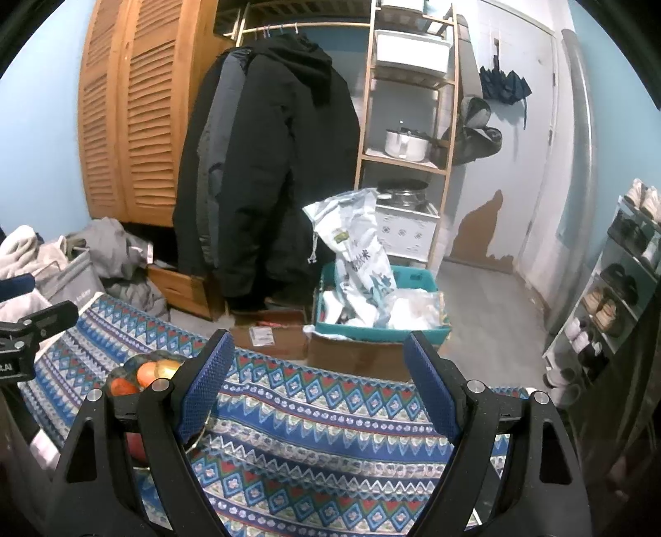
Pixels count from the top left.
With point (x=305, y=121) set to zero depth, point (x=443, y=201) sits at 141 millimetres.
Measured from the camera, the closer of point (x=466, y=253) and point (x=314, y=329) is point (x=314, y=329).
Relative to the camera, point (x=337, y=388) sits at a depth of 416 millimetres.
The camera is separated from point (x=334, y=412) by 385 millimetres.
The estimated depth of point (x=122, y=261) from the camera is 744 millimetres.
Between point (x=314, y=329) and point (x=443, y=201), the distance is 557 millimetres.
